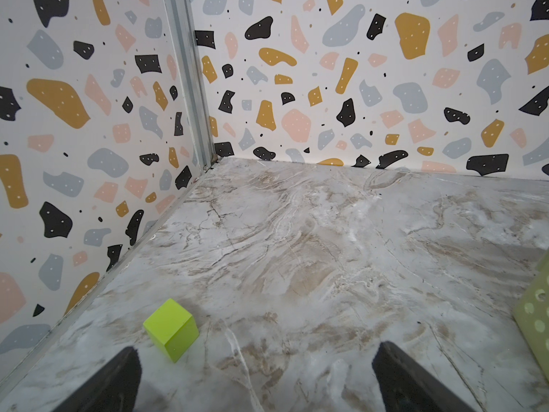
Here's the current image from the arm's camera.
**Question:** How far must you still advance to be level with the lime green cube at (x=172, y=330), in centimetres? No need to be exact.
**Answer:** 7 cm

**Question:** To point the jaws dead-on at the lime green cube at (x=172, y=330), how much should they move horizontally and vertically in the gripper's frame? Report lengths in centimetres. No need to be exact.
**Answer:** Left: 7 cm, then down: 7 cm

